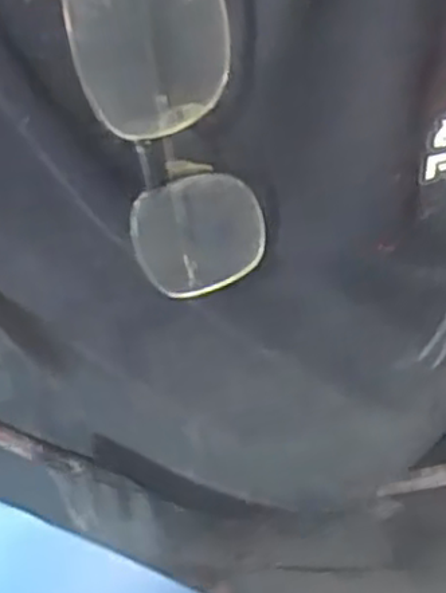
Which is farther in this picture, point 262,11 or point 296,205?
point 296,205

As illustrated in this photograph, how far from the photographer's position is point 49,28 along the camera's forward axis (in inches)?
8.47

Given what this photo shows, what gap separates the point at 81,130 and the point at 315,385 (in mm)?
148

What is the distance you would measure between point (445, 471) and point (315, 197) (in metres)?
0.35

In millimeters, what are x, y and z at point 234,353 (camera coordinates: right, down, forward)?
(4, 21, 322)

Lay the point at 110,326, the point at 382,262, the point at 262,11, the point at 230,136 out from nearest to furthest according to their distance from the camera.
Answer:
the point at 262,11 < the point at 230,136 < the point at 382,262 < the point at 110,326

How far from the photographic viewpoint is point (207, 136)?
23.5 cm

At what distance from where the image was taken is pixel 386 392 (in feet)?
1.16

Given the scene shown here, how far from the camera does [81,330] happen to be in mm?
326

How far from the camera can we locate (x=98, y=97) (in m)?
0.21

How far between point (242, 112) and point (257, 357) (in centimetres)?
11.9

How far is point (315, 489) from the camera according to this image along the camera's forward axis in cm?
39.3

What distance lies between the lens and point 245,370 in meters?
0.33

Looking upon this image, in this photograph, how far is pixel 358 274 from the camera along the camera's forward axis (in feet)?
0.90

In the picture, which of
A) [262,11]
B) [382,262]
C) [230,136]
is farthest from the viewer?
[382,262]

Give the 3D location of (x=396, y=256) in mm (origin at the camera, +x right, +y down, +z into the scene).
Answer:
(54, -12, 270)

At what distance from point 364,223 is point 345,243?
0.01 meters

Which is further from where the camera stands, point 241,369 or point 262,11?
point 241,369

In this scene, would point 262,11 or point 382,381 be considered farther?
point 382,381

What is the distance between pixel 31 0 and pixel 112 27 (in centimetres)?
2.7

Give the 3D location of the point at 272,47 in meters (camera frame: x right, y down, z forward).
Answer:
(0.012, -0.060, 0.213)

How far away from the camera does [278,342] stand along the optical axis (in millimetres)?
313

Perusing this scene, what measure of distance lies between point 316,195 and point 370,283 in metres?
0.05
